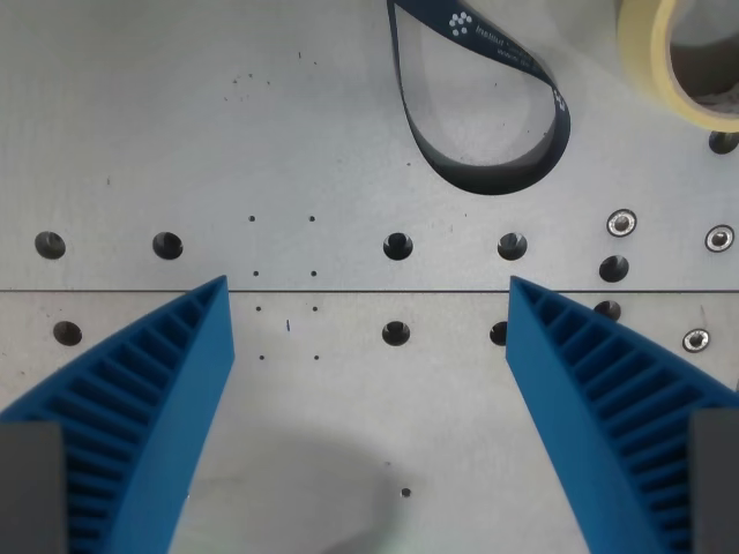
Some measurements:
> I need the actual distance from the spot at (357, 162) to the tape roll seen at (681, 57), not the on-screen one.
approximately 18.9 cm
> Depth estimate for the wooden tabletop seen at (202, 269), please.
I don't see any wooden tabletop in this image.
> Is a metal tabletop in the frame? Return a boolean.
true
